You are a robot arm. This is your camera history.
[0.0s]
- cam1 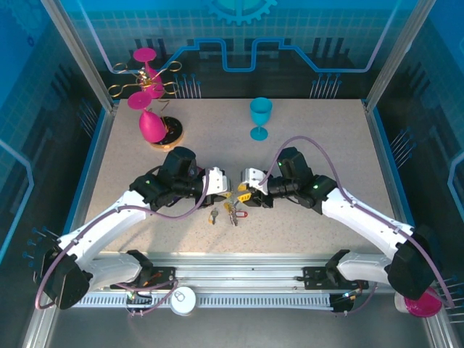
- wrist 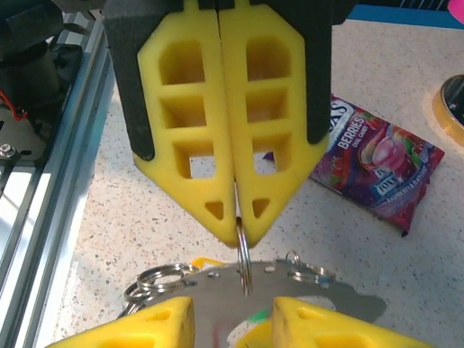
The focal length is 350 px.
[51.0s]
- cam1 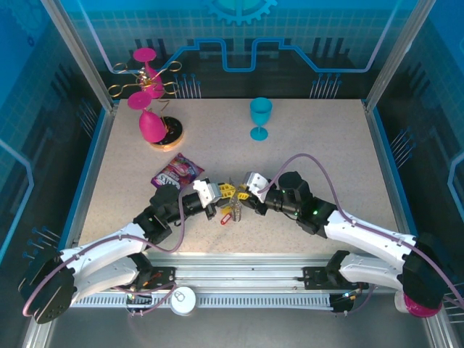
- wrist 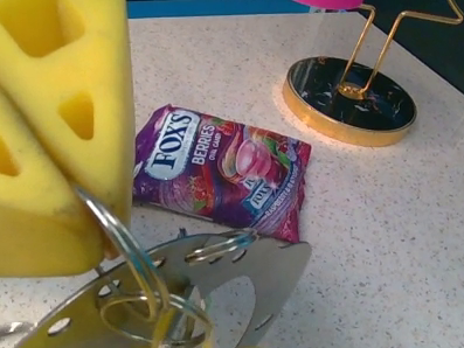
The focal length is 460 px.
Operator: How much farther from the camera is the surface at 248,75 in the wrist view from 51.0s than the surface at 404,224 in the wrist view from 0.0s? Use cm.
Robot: 23.2 cm.
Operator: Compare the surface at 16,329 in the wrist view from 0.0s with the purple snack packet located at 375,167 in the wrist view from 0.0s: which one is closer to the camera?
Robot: The surface at 16,329 in the wrist view from 0.0s.
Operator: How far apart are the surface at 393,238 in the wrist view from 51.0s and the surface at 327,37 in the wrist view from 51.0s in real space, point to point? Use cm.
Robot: Approx. 39.0 cm.
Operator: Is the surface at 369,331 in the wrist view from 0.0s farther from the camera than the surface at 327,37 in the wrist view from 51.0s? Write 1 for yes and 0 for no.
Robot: 0
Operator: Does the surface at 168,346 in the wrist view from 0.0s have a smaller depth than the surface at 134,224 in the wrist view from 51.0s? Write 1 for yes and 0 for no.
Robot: 1
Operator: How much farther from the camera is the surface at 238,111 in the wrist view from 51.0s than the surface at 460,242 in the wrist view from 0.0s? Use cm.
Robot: 15.8 cm.
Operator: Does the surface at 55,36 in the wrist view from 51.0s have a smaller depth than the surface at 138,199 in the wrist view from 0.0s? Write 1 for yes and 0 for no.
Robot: 1
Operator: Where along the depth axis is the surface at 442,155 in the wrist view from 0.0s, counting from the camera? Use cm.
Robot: Approx. 40.9 cm.
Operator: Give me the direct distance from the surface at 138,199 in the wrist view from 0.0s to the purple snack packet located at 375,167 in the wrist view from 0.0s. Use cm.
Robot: Approx. 24.4 cm.
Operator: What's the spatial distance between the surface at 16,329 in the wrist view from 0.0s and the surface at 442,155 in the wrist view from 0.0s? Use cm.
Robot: Approx. 45.7 cm.
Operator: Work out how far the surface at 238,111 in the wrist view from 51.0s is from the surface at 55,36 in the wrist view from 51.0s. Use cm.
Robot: Approx. 45.2 cm.
